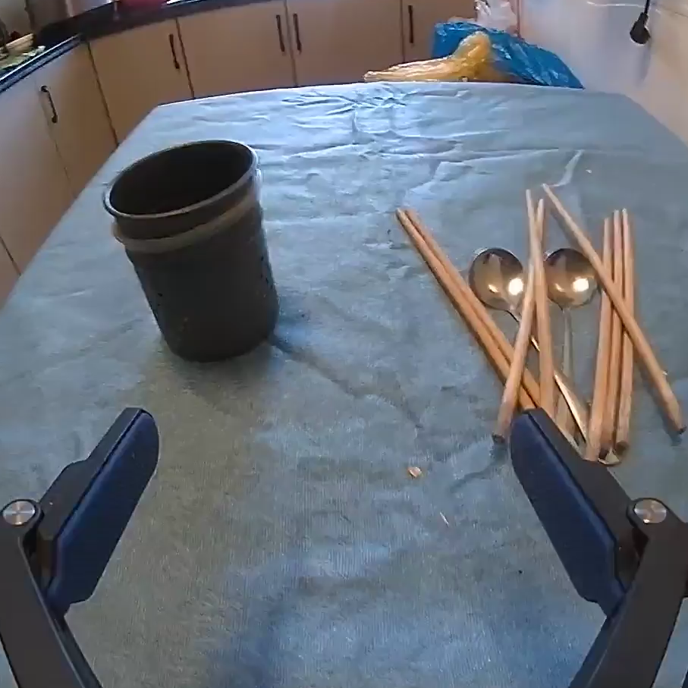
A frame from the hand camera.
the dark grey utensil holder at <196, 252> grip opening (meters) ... 0.07
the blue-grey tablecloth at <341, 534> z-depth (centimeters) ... 18
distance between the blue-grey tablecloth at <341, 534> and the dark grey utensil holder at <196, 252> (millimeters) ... 142
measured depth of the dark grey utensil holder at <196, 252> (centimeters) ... 21
